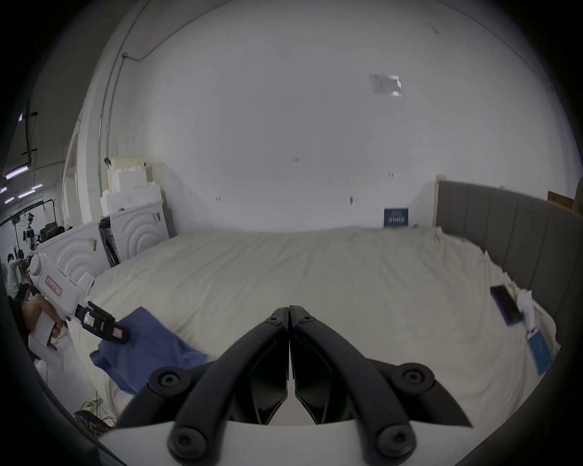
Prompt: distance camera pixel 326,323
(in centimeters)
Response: 36.7 cm

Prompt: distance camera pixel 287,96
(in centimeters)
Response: 92.7 cm

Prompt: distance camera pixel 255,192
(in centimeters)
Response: 118.8 cm

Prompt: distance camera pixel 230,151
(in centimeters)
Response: 113.3 cm

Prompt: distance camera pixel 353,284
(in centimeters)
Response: 49.5 cm

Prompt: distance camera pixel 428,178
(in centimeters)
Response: 88.2 cm

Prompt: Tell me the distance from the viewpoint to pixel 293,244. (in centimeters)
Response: 88.8 cm

